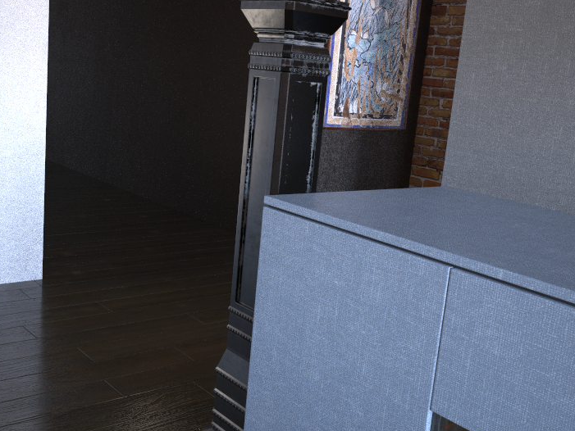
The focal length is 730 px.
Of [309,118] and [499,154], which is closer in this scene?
[309,118]

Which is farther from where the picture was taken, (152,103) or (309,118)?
(152,103)

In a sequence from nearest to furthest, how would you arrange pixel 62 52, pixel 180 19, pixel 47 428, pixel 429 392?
pixel 429 392, pixel 47 428, pixel 180 19, pixel 62 52

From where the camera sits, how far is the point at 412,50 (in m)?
4.76

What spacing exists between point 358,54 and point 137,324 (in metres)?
2.29

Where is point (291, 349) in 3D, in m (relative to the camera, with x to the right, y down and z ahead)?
(0.01, 0.27, 1.47)

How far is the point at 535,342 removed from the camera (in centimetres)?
105

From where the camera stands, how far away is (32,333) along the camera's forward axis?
9.27 feet

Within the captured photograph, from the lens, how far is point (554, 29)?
346cm

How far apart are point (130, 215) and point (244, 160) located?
3.38 metres

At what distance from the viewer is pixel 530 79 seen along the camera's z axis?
11.7 ft

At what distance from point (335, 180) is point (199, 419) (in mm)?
2574

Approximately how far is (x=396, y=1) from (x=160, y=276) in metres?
2.29

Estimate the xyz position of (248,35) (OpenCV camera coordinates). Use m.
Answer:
(-0.24, -1.14, 4.60)

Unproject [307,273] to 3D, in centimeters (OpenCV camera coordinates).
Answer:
(4, 11, 142)

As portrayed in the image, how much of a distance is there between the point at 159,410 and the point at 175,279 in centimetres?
143

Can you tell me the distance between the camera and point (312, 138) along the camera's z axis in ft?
5.95

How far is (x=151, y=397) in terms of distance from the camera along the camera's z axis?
2.39 meters

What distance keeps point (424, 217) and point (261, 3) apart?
0.67 metres

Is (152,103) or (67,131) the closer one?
(152,103)

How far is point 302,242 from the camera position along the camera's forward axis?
4.68ft

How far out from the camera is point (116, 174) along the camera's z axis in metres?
6.09

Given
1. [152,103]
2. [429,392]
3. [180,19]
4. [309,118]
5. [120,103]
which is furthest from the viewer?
[120,103]
